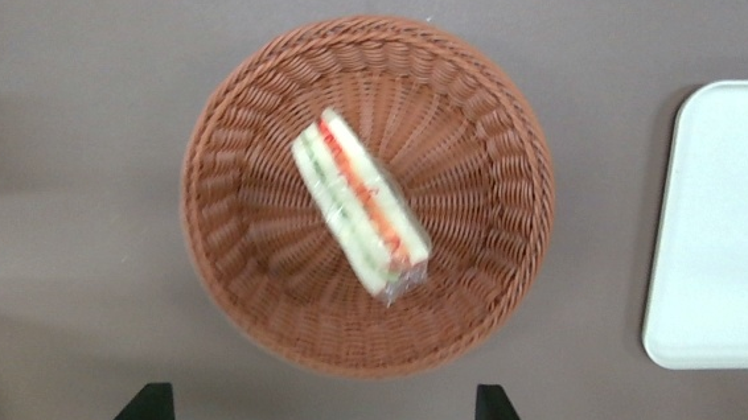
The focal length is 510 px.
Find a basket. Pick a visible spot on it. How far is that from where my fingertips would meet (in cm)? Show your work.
Where the fingertips would meet: pixel (329, 391), depth ≈ 16.3 cm
Basket: pixel (456, 134), depth ≈ 42.4 cm
Forward = object depth - fingertip depth = 42.4 - 16.3 = 26.1 cm
Right of the fingertips ≈ 8.6 cm
Down from the fingertips ≈ -13.0 cm
Distance = sqrt(forward^2 + right^2 + down^2) = sqrt(26.1^2 + 8.6^2 + (-13.0)^2) = 30.4 cm
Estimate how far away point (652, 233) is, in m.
0.46
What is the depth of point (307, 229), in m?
0.45
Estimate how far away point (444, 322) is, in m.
0.45
